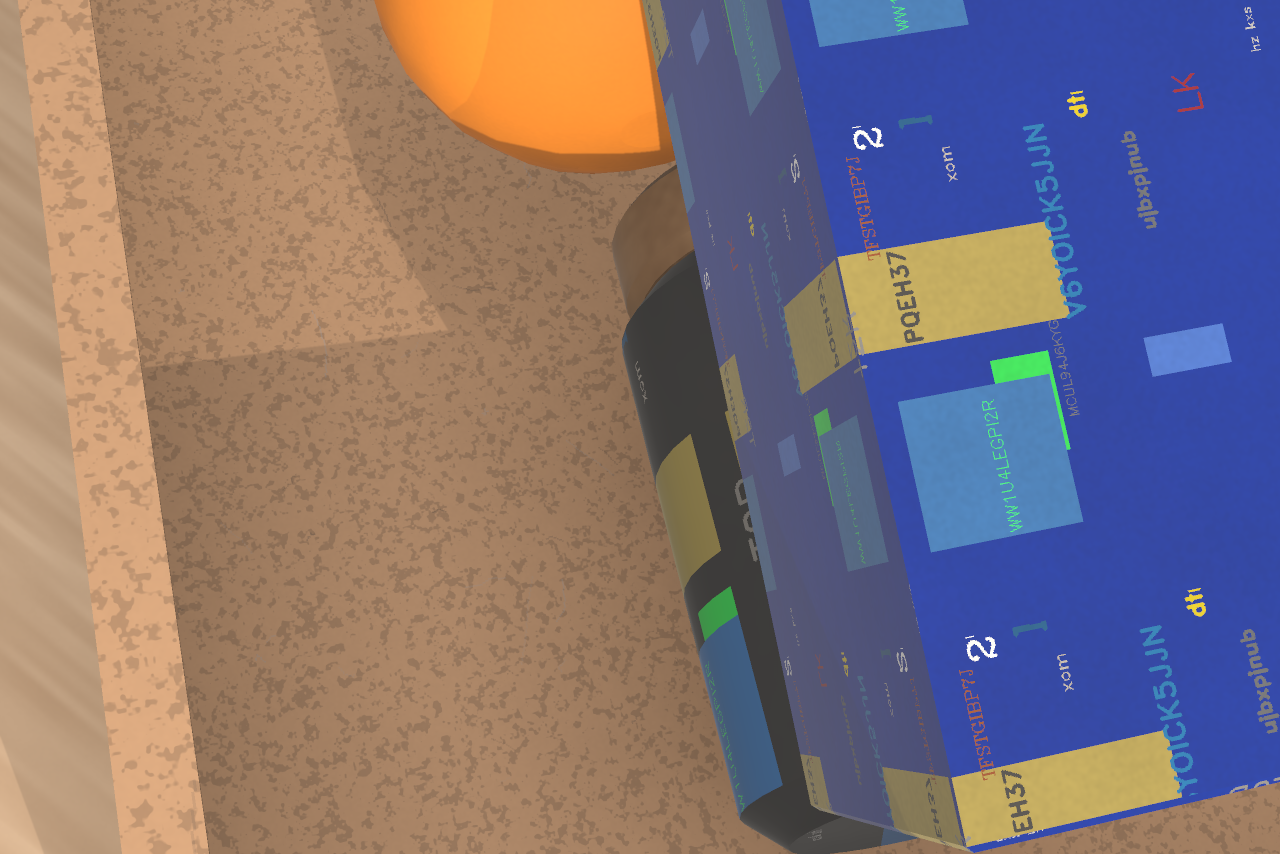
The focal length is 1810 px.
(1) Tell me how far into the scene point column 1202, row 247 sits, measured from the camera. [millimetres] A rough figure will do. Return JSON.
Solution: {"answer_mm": 181}
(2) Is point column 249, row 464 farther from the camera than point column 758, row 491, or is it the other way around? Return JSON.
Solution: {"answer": "point column 249, row 464"}
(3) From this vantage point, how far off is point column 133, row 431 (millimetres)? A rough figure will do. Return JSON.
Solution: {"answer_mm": 178}
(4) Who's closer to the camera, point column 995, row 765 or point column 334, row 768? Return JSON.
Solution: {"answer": "point column 995, row 765"}
